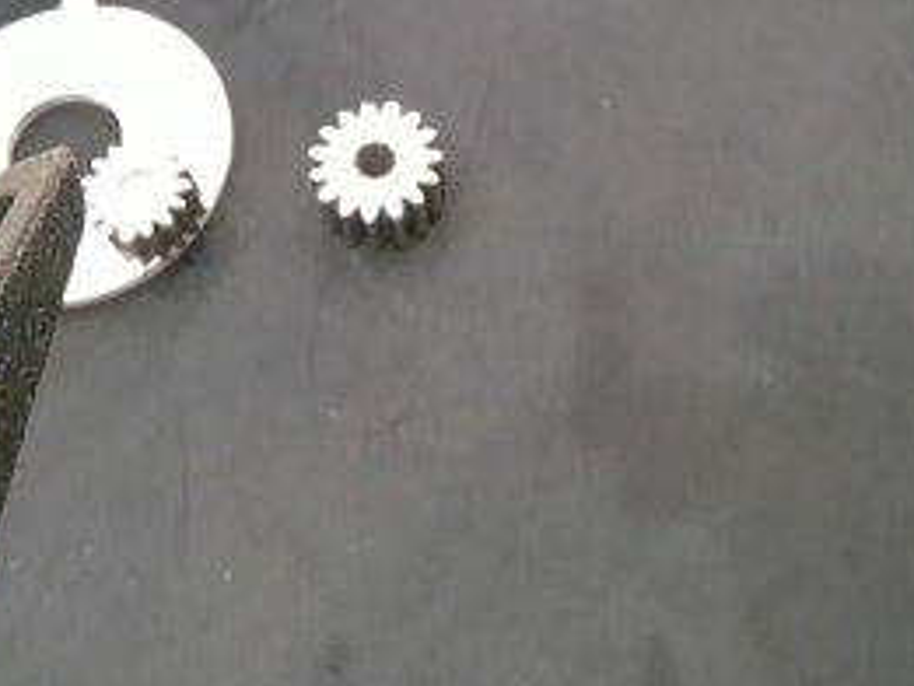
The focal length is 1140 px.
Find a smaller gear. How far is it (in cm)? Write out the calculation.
Pixel: (141, 194)
Endpoints: (100, 158), (187, 244)
Size in pixels = sqrt((187 - 100)^2 + (244 - 158)^2) = 122 px
Real size ≈ 5.0 cm
Distance = focal length * real size / size in pixels = 1140 * 5.0 / 122 = 46.7 cm
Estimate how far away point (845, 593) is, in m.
0.385
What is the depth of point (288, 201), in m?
0.464
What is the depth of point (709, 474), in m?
0.406
